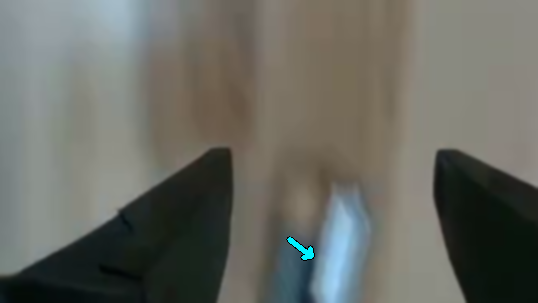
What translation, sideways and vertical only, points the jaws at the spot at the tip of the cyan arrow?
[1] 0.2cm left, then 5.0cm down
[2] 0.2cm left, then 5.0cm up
[1] 0.2cm left, then 5.0cm down
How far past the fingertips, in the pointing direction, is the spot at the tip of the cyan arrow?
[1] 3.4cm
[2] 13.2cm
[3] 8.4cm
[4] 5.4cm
[1] 3.4cm
